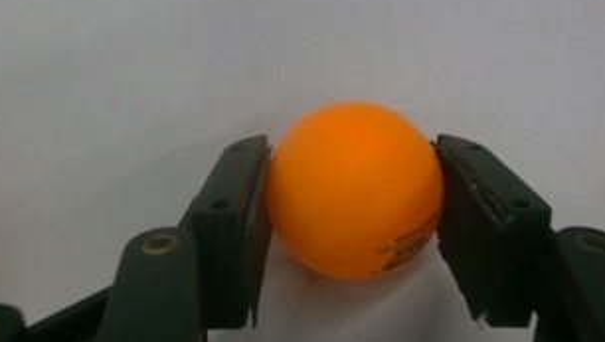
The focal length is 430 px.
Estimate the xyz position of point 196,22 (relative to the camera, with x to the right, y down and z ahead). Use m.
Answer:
(-0.034, -0.048, 0.137)

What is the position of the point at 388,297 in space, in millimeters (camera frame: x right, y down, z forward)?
(22, 32, 112)

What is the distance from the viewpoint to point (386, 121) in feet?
0.267

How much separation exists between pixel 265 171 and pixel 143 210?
4.4 cm

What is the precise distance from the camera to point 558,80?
138mm

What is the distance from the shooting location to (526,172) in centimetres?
12.6

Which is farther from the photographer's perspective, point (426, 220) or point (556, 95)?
point (556, 95)

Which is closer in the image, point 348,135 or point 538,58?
point 348,135

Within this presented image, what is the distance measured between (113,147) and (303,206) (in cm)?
7.1

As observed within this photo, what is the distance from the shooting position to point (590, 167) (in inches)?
5.05

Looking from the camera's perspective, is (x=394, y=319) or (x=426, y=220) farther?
(x=394, y=319)

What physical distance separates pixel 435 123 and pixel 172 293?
0.319 ft

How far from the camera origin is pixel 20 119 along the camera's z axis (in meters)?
0.121

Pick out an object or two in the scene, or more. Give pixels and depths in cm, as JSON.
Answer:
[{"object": "orange ball", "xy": [350, 190], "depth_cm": 7.3}]

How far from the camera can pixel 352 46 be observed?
0.451 feet

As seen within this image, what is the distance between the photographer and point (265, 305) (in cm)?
10.9

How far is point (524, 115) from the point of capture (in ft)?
0.436

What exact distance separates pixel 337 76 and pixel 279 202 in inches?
2.58
